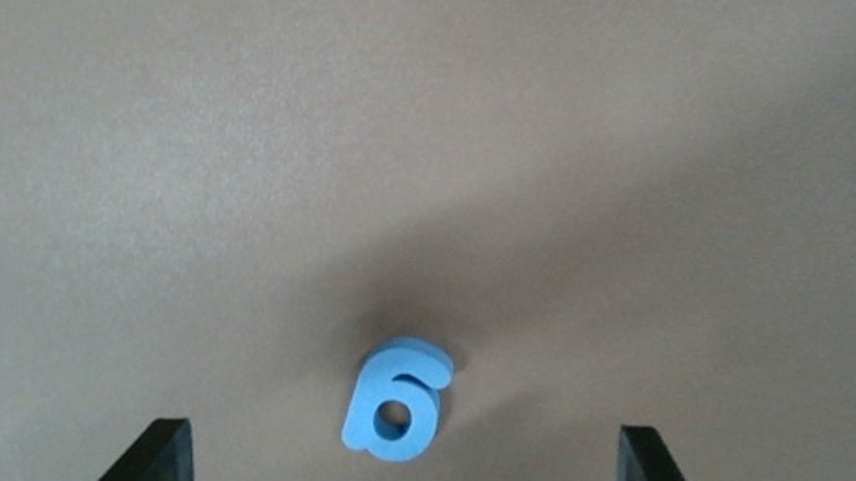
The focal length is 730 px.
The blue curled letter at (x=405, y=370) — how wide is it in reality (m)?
0.023 m

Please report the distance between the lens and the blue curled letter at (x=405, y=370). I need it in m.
0.189 m

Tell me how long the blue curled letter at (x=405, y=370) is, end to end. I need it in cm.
3.4 cm

